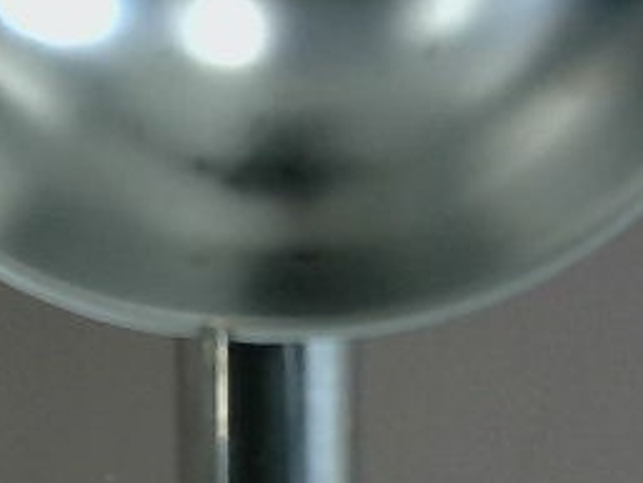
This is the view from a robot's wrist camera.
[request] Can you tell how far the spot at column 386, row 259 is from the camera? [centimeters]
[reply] 11.3 centimeters, roughly.
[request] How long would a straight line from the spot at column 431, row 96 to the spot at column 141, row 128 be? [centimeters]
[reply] 2.9 centimeters or so.
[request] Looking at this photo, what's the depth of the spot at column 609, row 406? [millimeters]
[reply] Looks like 277 millimeters.
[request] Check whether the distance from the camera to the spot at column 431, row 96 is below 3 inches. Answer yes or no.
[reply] No
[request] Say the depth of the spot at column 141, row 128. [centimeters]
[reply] About 11.4 centimeters from the camera.
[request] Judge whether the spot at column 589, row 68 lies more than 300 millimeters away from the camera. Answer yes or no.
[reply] No
